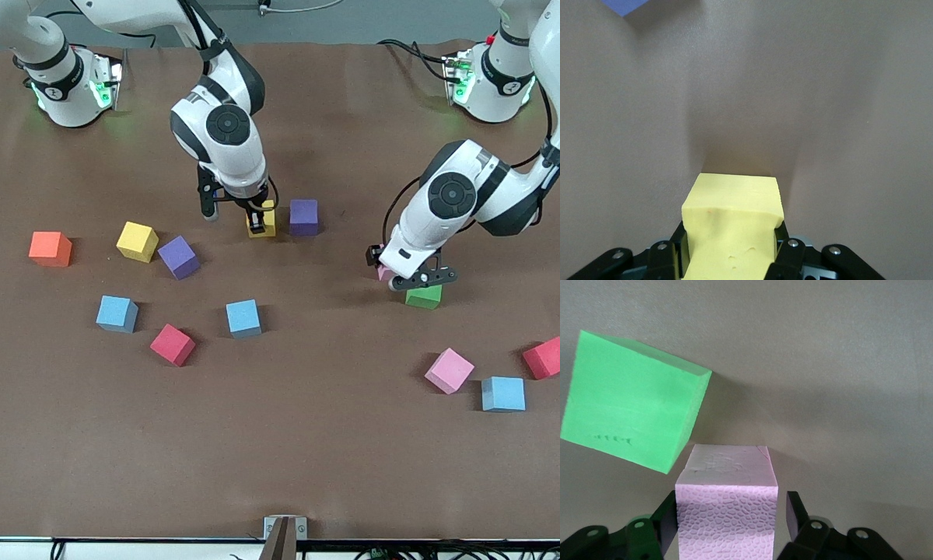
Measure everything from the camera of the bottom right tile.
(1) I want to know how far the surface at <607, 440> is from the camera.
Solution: Approximately 0.122m
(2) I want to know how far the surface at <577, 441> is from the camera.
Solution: Approximately 0.121m
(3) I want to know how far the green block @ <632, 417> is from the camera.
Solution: Approximately 0.119m
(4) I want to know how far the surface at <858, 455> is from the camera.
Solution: Approximately 0.194m
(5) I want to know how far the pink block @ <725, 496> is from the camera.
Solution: Approximately 0.126m
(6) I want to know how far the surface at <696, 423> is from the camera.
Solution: Approximately 0.183m
